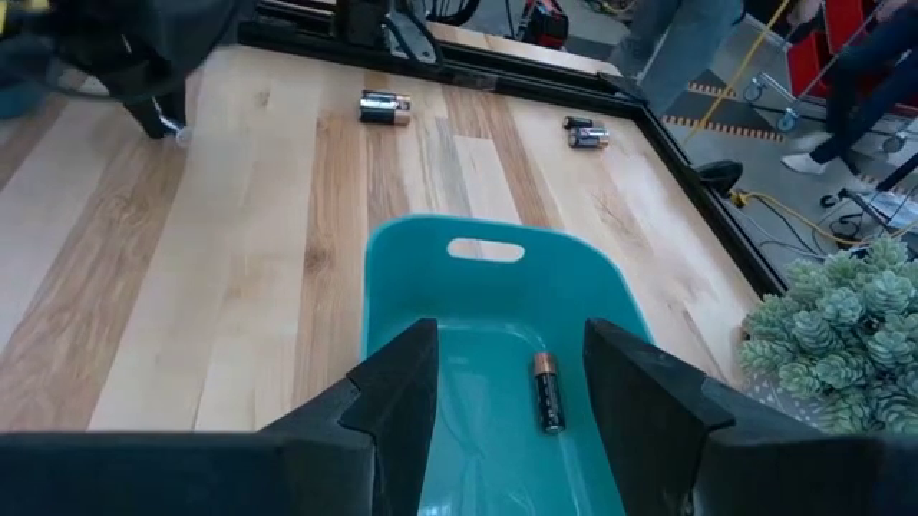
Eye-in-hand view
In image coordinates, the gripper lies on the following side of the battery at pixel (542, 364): left.
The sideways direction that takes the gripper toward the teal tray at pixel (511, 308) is right.
